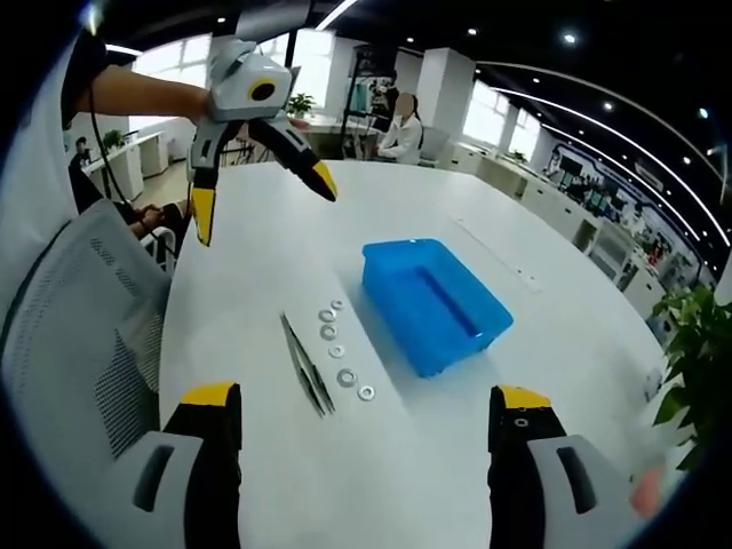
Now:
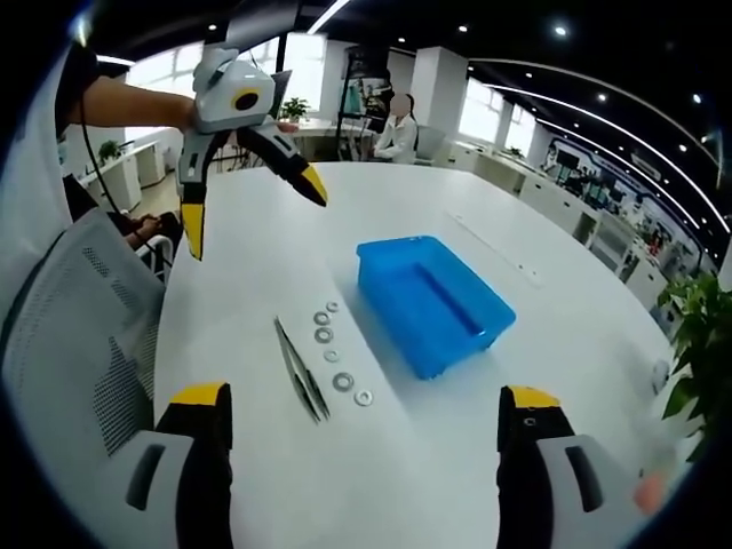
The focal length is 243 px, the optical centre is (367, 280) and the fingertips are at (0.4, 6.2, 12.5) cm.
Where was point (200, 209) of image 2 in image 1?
[211, 195]
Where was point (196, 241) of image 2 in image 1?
[205, 227]
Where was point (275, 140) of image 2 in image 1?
[286, 133]
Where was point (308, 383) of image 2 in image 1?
[313, 377]
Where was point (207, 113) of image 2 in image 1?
[223, 102]
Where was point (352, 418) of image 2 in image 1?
[355, 412]
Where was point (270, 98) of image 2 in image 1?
[285, 91]
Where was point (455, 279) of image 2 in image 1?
[456, 282]
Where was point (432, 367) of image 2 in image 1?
[432, 366]
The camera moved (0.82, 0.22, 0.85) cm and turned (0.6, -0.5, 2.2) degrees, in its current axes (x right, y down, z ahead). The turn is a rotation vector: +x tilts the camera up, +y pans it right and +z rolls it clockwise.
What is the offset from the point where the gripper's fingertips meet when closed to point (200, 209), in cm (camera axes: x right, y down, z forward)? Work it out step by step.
In image 1: (211, 195)
Lens distortion: too large to triangulate
Depth by eye ~ 16.6 cm
Right of the camera ~ -14.4 cm
Down from the camera ~ -6.1 cm
Offset = (right, down, depth) - fingertips = (-14.4, -6.1, 16.6) - (0.4, 6.2, 12.5) = (-14.8, -12.3, 4.1) cm
Between the fingers? no
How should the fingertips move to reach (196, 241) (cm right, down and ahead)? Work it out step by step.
In image 1: (205, 227)
Lens distortion: too large to triangulate
Depth by eye ~ 16.2 cm
Right of the camera ~ -14.2 cm
Down from the camera ~ -3.2 cm
Offset = (right, down, depth) - fingertips = (-14.2, -3.2, 16.2) - (0.4, 6.2, 12.5) = (-14.6, -9.4, 3.7) cm
Between the fingers? no
